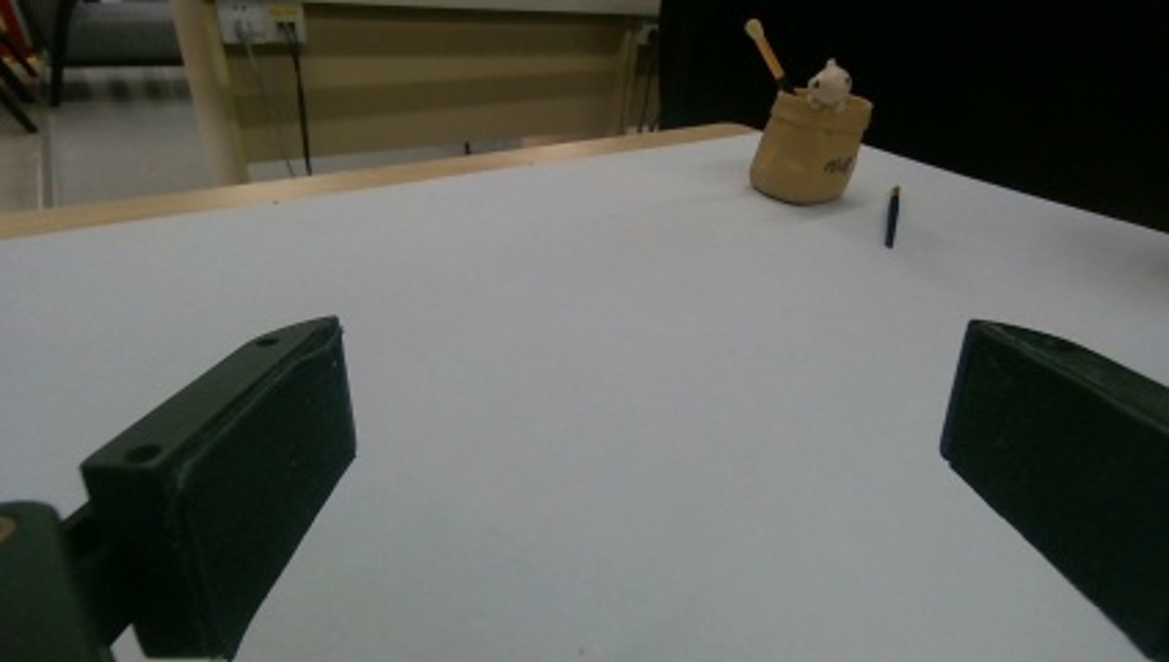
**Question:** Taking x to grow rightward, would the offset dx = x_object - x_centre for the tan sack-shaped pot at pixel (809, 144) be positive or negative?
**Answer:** positive

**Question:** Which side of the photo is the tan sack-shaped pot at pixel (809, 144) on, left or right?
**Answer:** right

